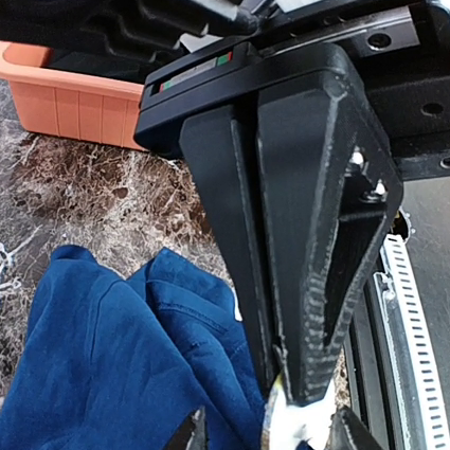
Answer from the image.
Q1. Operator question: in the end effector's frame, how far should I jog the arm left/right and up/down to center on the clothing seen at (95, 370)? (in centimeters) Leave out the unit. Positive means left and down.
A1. (10, 6)

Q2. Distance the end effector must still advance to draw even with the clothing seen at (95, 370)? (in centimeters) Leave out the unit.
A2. 8

